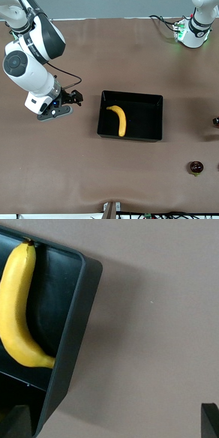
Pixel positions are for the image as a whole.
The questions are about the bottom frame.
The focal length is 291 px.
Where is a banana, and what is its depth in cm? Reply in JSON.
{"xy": [17, 310], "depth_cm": 41.4}
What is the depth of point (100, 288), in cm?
42.5
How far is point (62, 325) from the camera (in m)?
0.44
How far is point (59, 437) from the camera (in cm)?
46.5
